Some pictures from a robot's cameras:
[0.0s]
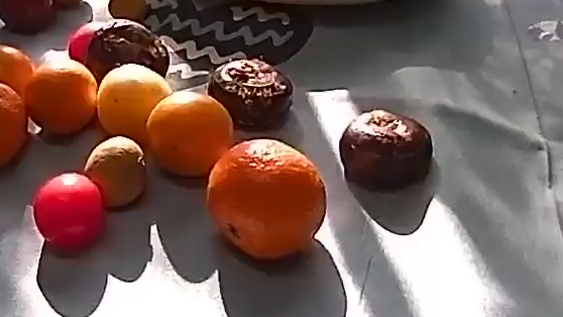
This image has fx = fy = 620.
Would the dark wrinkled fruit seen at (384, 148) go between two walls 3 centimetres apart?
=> No
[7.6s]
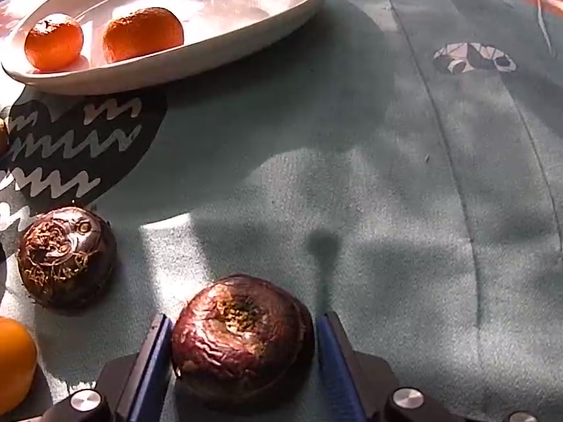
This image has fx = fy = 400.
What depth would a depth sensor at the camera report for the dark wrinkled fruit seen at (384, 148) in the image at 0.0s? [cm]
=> 26.6 centimetres
